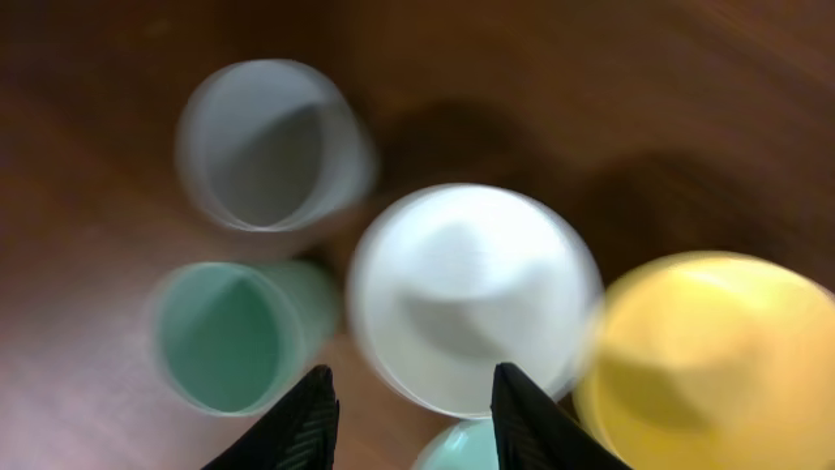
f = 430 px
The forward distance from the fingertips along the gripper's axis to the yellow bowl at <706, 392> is 10.1 centimetres.
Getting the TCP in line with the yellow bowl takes 16.1 centimetres right and 10.9 centimetres down.
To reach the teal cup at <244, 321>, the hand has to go left.
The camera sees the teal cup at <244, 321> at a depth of 25.6 centimetres.
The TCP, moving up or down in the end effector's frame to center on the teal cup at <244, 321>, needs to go 8.7 centimetres down.
